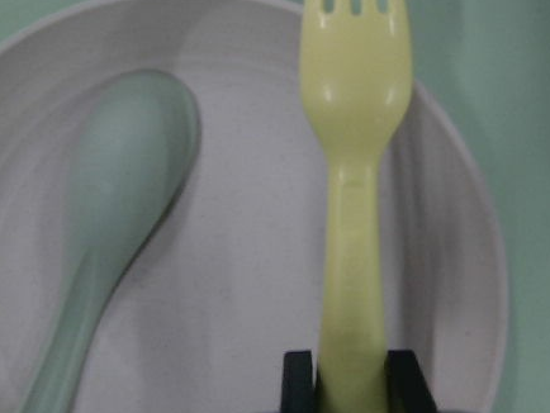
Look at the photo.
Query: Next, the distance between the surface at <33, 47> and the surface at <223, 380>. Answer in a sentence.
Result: The distance separating the surface at <33, 47> and the surface at <223, 380> is roughly 0.126 m.
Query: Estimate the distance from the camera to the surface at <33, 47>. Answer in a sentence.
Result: The surface at <33, 47> sits 0.182 m from the camera.
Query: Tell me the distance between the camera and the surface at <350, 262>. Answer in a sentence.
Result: The surface at <350, 262> sits 0.154 m from the camera.
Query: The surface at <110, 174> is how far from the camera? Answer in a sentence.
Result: The surface at <110, 174> appears at a camera distance of 0.189 m.
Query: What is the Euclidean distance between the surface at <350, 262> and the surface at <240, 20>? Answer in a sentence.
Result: The actual distance between the surface at <350, 262> and the surface at <240, 20> is close to 0.085 m.
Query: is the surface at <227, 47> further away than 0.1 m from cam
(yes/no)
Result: yes
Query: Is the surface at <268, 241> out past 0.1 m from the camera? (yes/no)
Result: yes
